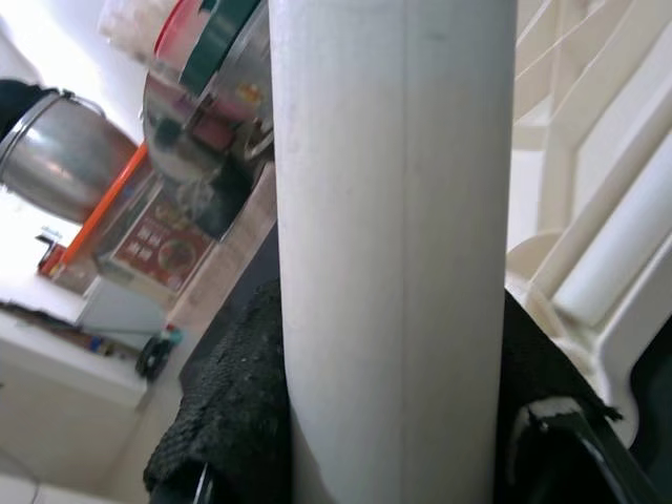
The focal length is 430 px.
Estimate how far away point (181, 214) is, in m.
1.034
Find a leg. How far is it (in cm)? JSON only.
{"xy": [390, 263], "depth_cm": 5.5}
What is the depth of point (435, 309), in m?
0.056
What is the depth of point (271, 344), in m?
0.065
